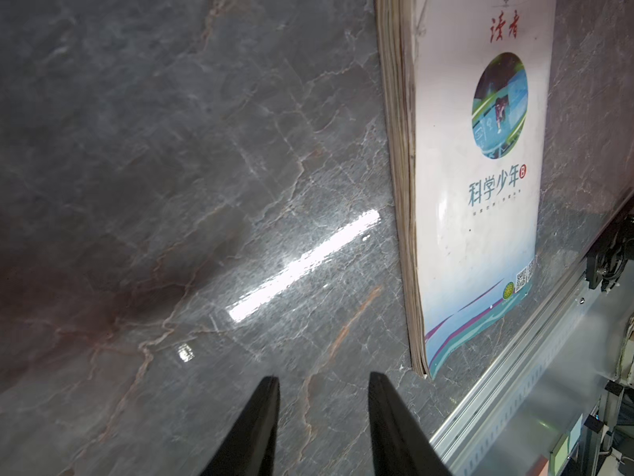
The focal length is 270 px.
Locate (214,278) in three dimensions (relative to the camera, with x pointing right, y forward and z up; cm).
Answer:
(-4.8, 12.7, -1.8)

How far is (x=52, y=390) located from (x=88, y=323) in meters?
0.027

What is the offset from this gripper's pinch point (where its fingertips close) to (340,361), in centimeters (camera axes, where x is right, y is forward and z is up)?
(1.3, 8.4, -2.8)

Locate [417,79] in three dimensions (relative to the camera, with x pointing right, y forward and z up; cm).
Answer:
(5.9, 15.2, 8.6)

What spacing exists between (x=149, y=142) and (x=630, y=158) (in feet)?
1.996

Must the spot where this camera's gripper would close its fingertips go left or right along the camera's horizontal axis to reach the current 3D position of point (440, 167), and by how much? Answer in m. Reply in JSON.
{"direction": "right", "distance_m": 0.079}

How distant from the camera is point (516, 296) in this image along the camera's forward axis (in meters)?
0.275

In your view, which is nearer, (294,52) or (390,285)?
(294,52)

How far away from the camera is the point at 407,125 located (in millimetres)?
155

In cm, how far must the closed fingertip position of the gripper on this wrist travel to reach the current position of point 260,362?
6.6

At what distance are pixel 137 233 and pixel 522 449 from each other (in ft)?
1.917

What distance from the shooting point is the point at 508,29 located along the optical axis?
179 mm

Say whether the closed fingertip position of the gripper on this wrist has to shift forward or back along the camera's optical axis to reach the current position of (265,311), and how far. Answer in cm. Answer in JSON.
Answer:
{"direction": "forward", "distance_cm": 4.9}

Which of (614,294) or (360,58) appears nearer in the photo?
(360,58)

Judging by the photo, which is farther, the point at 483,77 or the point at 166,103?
the point at 483,77

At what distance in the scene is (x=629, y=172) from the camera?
39.2cm

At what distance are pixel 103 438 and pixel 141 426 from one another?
0.014 metres

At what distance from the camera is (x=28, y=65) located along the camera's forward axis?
0.279ft

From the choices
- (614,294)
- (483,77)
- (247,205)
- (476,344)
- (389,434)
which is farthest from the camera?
(614,294)

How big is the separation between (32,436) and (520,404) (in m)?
0.490

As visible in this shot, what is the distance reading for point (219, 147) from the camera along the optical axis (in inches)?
4.57

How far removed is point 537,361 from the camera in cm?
36.0

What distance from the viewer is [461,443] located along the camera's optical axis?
30.0 centimetres

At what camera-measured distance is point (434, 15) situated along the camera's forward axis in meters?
0.149

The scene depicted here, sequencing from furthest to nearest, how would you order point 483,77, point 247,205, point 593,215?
point 593,215
point 483,77
point 247,205

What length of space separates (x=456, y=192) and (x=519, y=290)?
0.541 ft

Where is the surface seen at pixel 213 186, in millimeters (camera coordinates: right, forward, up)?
(-45, 118, 21)
